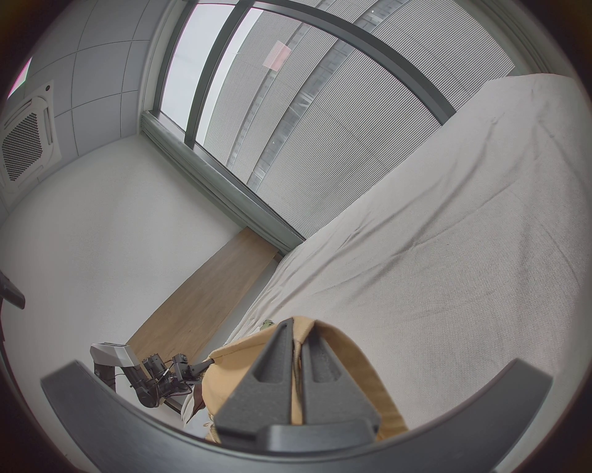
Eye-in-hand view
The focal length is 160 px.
The surface at (183,115) is at a depth of 125.2 centimetres.
Depth-wise, the surface at (170,147) exceeds the surface at (223,330) by 28.9 centimetres.
Of the surface at (246,284) and the surface at (356,165), the more distant from the viewpoint is the surface at (246,284).
Seen from the camera, the surface at (203,221) lies at a depth of 135.3 centimetres.
Relative to the camera, the surface at (150,214) sits at a depth of 107.8 centimetres.
